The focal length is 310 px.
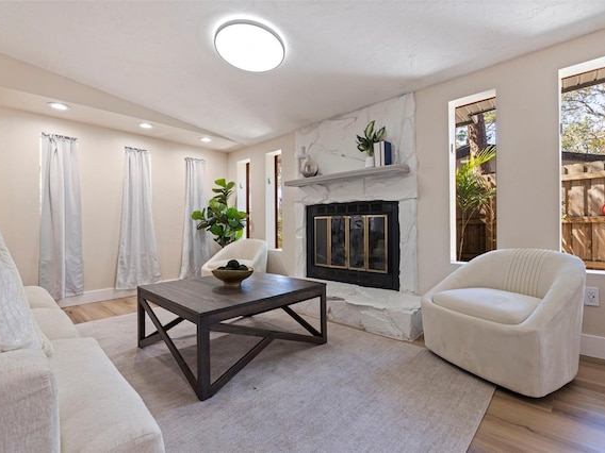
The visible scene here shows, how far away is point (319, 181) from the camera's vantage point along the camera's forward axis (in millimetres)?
3746

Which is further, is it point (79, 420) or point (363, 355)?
point (363, 355)

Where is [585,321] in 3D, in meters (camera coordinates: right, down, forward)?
(2.04, 0.69, 2.26)

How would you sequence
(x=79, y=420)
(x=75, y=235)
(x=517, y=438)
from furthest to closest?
(x=75, y=235) > (x=517, y=438) > (x=79, y=420)

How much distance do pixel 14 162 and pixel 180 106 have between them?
6.36ft

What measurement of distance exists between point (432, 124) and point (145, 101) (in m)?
3.30

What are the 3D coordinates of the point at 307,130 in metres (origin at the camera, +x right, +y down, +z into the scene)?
(0.06, -1.29, 4.12)

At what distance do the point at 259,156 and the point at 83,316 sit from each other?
10.3 feet

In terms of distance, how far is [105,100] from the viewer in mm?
3546

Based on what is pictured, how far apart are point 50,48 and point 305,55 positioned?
7.73ft

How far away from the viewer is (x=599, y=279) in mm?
2202

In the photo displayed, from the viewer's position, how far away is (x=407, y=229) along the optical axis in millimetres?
3198

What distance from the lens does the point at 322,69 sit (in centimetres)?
286

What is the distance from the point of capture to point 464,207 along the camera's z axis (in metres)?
3.41

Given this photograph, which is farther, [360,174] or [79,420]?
[360,174]

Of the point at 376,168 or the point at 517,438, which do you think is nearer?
the point at 517,438

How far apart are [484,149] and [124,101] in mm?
4384

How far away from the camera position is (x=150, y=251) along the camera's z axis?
4422 mm

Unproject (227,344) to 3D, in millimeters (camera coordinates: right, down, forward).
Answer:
(-608, 949, 2474)

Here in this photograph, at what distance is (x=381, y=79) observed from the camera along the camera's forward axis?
296cm

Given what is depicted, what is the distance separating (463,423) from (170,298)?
1800 mm

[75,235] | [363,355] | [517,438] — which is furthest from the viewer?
[75,235]

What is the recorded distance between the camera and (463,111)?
3.82m
